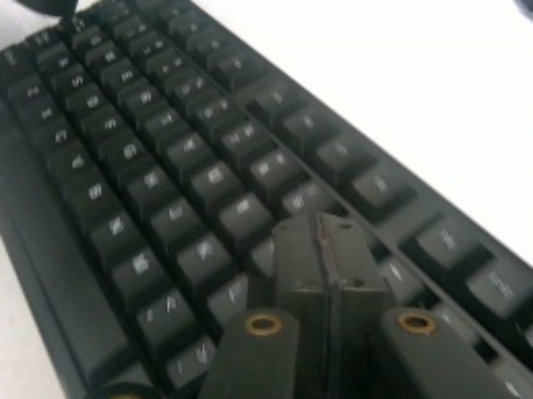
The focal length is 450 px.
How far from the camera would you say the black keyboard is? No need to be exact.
17 cm

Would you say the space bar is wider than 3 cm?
no

